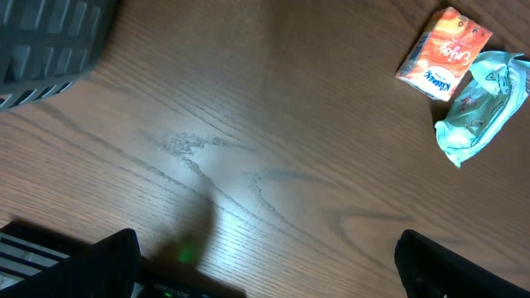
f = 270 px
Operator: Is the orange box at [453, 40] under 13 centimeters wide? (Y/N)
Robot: Y
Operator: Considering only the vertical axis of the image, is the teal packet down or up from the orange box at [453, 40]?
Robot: down
